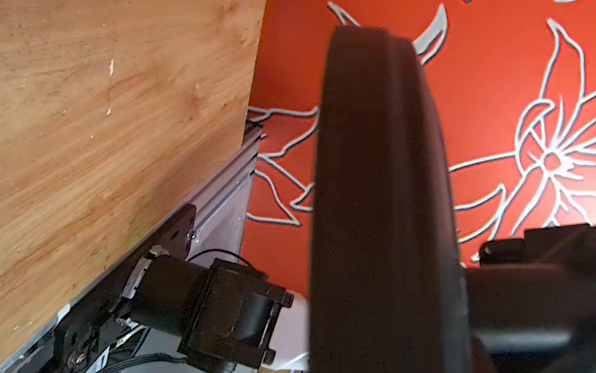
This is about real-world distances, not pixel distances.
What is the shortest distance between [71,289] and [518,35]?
57.1 centimetres

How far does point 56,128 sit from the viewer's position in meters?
0.363

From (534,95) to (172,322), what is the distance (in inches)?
20.53

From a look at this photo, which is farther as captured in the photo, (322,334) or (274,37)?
(274,37)

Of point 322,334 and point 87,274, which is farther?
point 87,274

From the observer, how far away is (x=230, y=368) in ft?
1.779

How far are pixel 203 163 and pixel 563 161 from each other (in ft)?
1.656

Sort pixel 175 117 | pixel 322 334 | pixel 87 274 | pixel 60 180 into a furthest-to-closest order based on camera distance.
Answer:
pixel 175 117, pixel 87 274, pixel 60 180, pixel 322 334

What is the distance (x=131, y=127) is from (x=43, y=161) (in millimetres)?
92

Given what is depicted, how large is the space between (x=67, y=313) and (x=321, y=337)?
461mm

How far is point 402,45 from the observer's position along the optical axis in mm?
68

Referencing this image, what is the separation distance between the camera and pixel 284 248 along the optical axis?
2.920 ft

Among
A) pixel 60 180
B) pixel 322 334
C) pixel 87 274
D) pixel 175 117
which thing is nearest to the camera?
pixel 322 334

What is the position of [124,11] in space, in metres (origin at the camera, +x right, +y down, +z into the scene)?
(-0.128, -0.127, 0.381)

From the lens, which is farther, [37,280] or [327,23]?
[327,23]

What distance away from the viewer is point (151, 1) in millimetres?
407

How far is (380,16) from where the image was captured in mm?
658

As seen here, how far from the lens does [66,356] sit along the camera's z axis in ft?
1.579

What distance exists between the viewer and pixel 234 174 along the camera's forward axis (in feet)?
2.448

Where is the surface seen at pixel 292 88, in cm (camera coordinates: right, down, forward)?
(-0.4, -14.5, 75.4)

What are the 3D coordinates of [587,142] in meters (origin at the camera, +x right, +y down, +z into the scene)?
(0.424, -0.056, 0.634)

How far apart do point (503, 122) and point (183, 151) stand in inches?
17.25

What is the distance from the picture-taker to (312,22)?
2.287 feet
